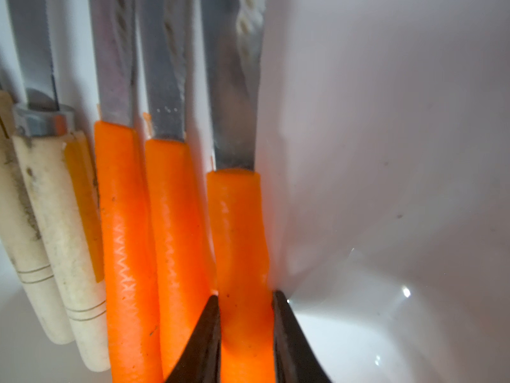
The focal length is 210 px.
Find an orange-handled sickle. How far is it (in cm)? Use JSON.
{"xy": [233, 185], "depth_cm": 7.1}
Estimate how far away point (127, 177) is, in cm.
8.0
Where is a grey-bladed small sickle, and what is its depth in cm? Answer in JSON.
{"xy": [112, 12], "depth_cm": 6.4}
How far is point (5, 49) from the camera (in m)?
0.085
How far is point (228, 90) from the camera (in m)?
0.065
